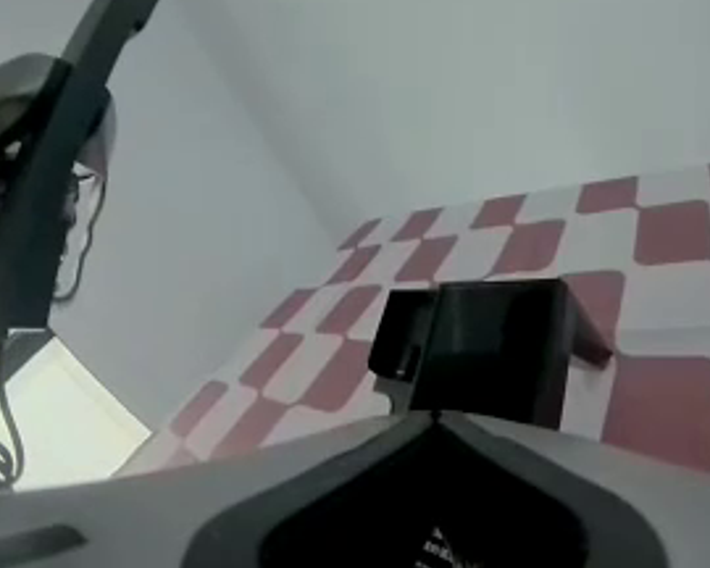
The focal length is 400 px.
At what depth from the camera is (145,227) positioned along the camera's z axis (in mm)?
1283

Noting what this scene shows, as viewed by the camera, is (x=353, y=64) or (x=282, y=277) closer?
(x=353, y=64)

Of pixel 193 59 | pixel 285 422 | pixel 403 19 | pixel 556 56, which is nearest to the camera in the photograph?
pixel 285 422

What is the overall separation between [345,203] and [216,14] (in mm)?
885

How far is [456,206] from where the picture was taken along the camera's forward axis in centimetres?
54.0

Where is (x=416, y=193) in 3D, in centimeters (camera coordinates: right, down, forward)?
(20.5, -30.5, 130.7)

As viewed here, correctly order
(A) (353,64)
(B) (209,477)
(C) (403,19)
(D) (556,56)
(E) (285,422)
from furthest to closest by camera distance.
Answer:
(A) (353,64), (C) (403,19), (D) (556,56), (E) (285,422), (B) (209,477)

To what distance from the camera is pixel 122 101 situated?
1211mm

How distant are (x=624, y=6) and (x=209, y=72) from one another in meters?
1.430

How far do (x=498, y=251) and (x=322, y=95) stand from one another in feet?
3.537

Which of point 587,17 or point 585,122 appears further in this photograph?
point 585,122

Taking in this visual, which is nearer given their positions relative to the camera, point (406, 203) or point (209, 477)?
point (209, 477)

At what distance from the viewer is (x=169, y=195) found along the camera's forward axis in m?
1.332

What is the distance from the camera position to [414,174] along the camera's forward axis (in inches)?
49.56

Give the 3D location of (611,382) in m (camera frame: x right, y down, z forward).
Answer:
(0.153, 0.066, 0.213)

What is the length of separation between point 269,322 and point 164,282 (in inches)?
35.33

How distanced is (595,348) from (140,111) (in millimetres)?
1505

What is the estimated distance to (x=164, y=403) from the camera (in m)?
1.304

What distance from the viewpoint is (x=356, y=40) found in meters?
1.032

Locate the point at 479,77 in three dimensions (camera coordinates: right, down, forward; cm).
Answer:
(31.0, -52.9, 89.5)

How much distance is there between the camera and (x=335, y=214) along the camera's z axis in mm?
1659

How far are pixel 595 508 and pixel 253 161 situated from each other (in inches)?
64.22

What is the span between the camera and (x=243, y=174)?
59.41 inches
